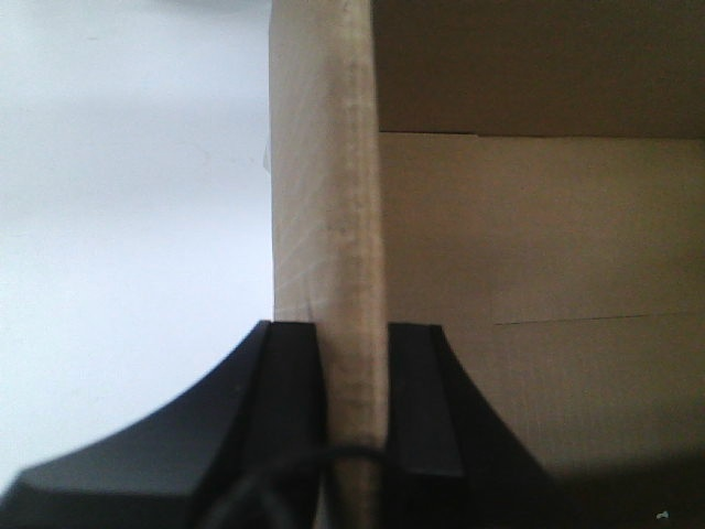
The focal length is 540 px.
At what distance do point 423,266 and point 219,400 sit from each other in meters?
0.278

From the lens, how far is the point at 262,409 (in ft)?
0.263

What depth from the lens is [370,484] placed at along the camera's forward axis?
0.075 meters

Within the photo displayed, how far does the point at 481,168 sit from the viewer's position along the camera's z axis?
14.40 inches

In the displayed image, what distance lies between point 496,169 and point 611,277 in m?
0.106

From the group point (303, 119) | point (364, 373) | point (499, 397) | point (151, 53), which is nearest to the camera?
point (364, 373)

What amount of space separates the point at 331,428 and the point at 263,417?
12 mm

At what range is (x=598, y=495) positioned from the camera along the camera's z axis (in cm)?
33.2

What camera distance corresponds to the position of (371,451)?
76 millimetres

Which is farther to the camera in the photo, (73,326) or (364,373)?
(73,326)

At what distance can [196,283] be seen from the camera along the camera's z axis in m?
0.433

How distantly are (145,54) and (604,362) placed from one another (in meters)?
0.454

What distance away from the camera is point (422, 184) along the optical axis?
35.5 cm

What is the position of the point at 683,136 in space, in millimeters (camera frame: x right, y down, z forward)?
(254, -78, 407)

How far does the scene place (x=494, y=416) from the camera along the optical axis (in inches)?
3.19

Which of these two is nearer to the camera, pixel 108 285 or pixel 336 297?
pixel 336 297

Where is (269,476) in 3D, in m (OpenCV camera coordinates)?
(-0.009, 0.030, 0.070)

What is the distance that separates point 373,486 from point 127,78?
0.494 m

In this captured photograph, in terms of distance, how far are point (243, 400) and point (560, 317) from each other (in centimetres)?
31.6

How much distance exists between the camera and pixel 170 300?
0.424 m

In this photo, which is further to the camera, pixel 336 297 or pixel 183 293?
pixel 183 293

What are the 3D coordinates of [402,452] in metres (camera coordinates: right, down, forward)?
(0.008, 0.027, 0.070)

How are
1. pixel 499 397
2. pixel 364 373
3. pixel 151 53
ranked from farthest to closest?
pixel 151 53 > pixel 499 397 > pixel 364 373
